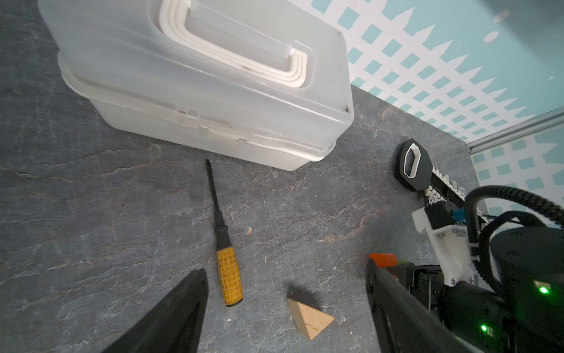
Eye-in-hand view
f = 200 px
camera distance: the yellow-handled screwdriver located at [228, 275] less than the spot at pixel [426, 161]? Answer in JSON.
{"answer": true}
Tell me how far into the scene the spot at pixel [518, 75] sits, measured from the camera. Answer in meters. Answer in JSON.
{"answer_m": 0.47}
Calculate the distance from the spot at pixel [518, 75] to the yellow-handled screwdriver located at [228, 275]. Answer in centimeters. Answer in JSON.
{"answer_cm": 74}
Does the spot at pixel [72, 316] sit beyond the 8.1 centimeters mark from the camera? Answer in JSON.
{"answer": true}
